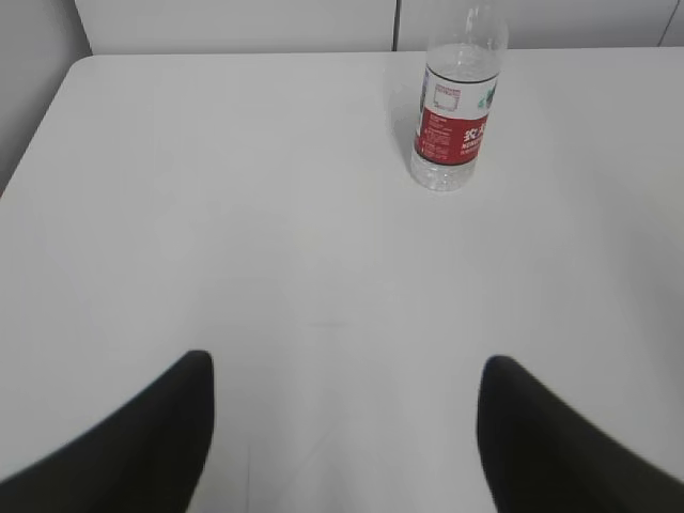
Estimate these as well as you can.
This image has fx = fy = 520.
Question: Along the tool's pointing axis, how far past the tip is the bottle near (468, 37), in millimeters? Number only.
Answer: 340

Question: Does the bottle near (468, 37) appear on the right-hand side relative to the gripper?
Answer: yes

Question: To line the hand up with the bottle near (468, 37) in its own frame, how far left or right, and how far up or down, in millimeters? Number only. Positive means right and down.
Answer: 93, -74

